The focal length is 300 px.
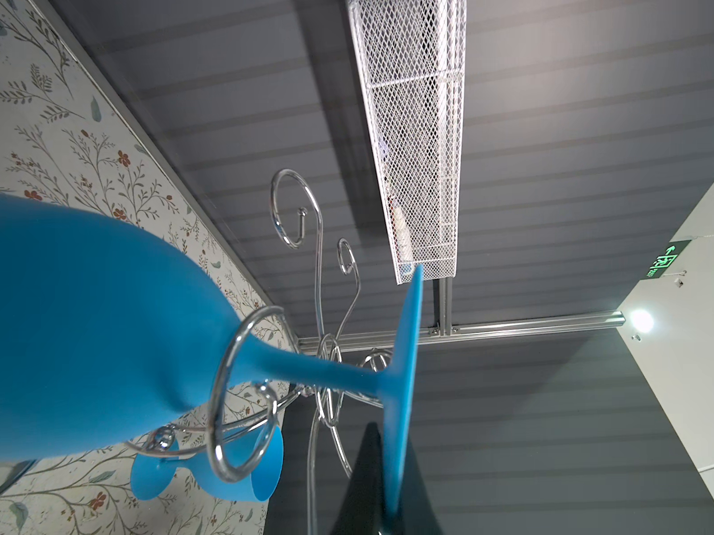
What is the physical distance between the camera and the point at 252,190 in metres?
0.576

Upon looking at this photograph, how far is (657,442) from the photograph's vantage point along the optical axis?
616 mm

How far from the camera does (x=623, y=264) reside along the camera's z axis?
2.130 ft

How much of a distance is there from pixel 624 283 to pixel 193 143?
98.2cm

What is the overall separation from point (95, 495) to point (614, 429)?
3.116ft

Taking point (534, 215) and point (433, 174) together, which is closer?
point (433, 174)

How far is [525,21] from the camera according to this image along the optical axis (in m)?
0.355

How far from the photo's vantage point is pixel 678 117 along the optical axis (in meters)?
0.414

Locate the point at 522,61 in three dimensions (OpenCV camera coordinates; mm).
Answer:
(224, -260, 386)

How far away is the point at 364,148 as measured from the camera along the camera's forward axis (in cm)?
49.8

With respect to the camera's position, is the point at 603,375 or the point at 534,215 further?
the point at 603,375

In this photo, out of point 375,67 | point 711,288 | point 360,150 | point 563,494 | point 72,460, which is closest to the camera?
point 375,67

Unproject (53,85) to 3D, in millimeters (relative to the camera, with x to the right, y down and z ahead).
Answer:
(-338, -191, 369)

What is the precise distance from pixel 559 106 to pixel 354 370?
20.12 inches

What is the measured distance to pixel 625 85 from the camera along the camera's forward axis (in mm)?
392

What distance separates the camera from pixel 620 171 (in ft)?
1.590

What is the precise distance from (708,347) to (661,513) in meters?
1.741

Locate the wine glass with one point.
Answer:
(94, 323)
